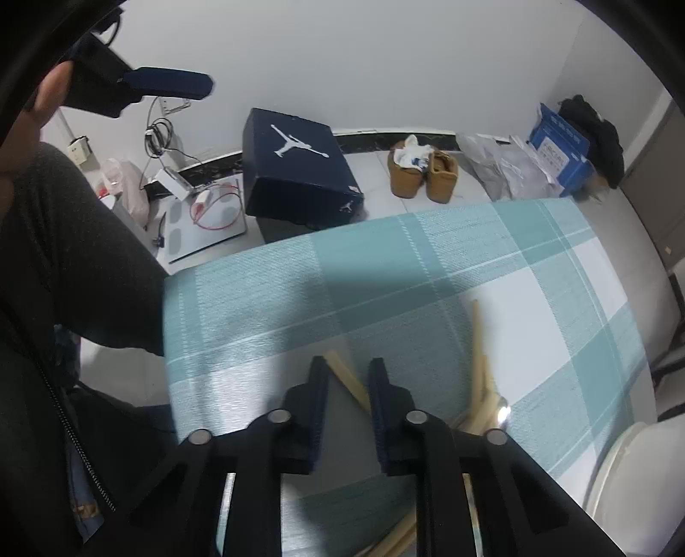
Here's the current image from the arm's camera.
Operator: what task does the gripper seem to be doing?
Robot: picking up a pale stick
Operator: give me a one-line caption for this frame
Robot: A black two-finger gripper reaches over a teal and white checked table in a room with items along the wall.
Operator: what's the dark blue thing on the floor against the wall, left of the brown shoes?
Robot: It's a dark blue shoebox with a white jumping-figure logo.
Operator: what is distance of the pale wooden chopsticks @ (479,360) to the camera
(in cm)
Robot: 12.1 cm
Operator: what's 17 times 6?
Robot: 17 times 6 is 102.
Operator: Could you check which is nearer to the camera, point (266,325) or point (342,114)?
Robot: point (266,325)
